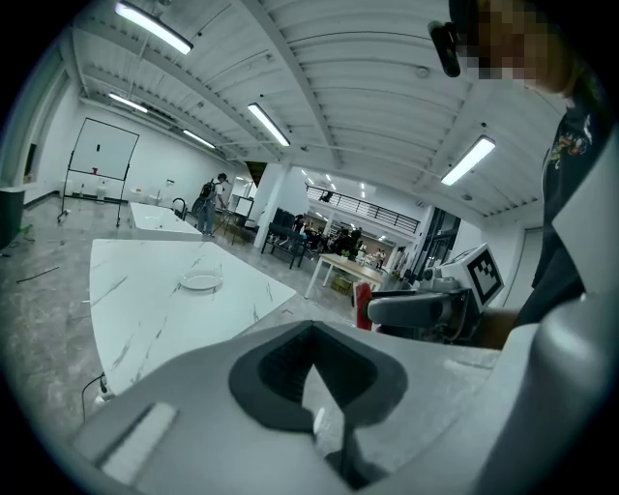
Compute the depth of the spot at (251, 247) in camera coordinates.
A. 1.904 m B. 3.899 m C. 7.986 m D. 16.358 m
B. 3.899 m
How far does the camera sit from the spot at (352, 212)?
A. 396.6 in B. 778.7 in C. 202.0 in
C. 202.0 in
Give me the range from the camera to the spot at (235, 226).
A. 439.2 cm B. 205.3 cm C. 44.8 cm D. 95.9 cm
A. 439.2 cm
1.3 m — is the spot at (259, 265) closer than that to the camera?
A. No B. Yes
A. No
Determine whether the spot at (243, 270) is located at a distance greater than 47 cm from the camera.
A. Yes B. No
A. Yes
